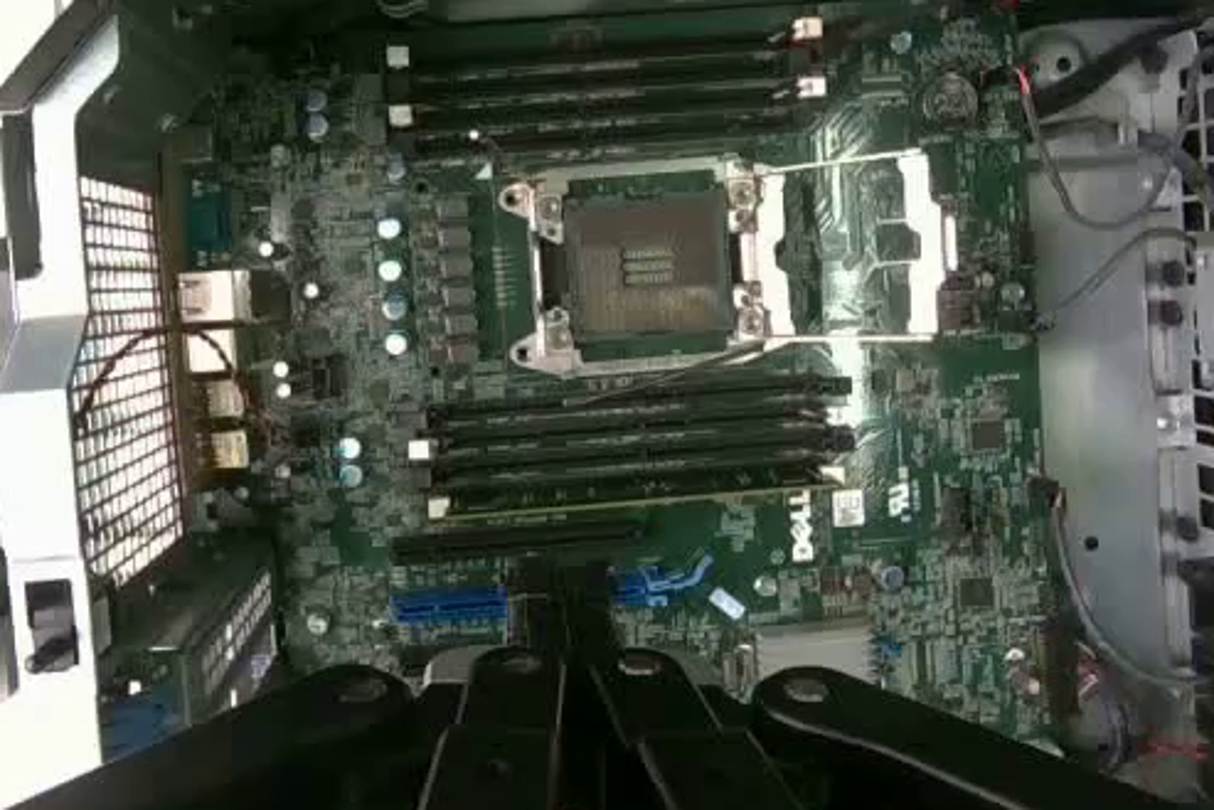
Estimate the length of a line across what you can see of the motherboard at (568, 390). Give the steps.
Actual size: about 30.5 cm
Opposite edges: (198, 410), (1036, 365)
Apparent size = sqrt((1036 - 198)^2 + (410 - 365)^2) = 839 px
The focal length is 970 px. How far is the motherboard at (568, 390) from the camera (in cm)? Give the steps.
Depth = focal length * actual size / apparent size = 970 * 30.5 / 839 = 35.3 cm
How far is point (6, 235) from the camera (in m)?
0.22
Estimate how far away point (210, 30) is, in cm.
29.6
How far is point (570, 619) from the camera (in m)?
0.13
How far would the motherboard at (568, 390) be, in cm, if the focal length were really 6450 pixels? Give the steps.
Depth = focal length * actual size / apparent size = 6450 * 30.5 / 839 = 234.5 cm
